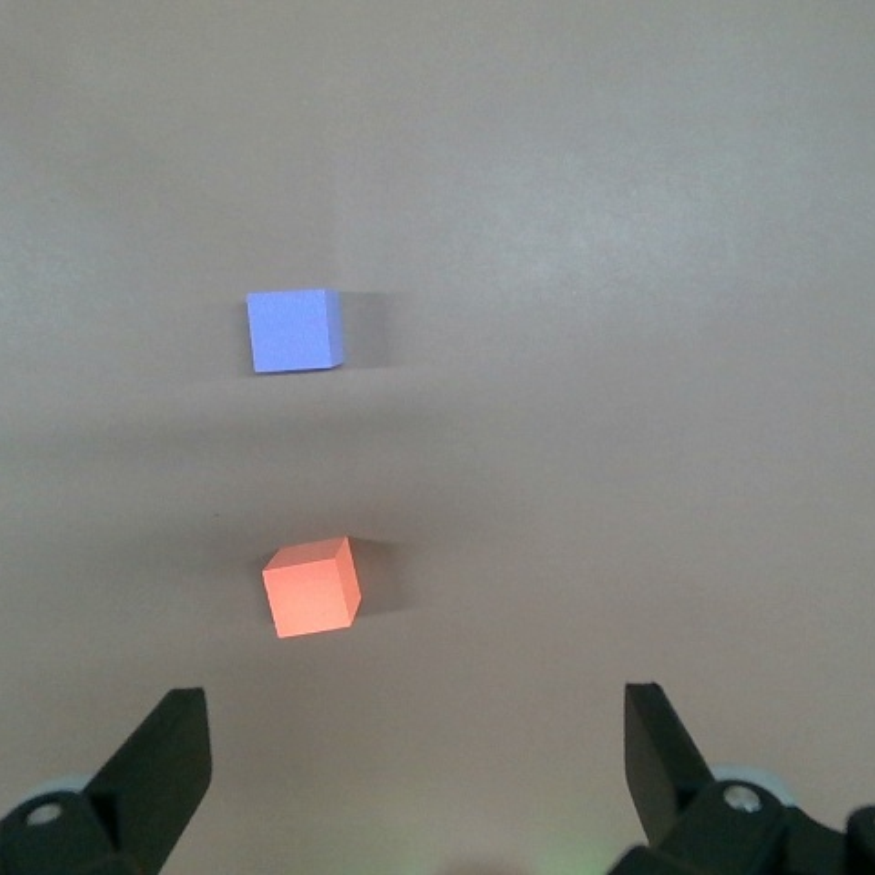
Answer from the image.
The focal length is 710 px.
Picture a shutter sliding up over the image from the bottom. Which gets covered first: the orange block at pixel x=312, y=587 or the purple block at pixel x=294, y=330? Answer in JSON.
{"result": "the orange block"}
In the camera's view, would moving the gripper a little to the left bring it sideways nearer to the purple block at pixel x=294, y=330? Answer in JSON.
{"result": "yes"}
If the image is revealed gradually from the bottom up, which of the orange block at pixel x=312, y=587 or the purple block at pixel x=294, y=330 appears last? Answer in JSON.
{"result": "the purple block"}
